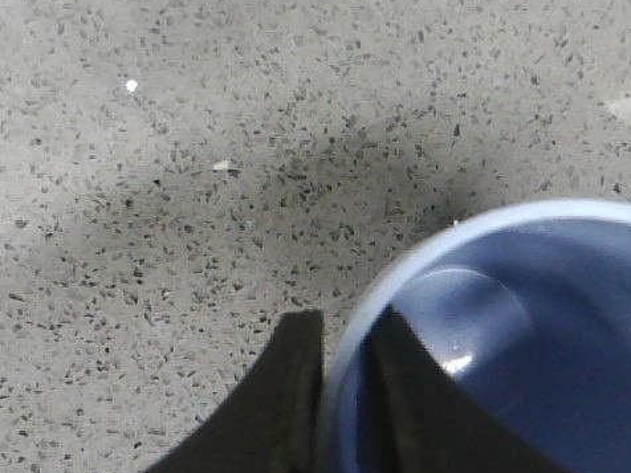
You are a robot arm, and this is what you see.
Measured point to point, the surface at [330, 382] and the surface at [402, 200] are 102mm apart.
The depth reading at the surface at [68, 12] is 196mm.
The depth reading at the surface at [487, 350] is 183mm.
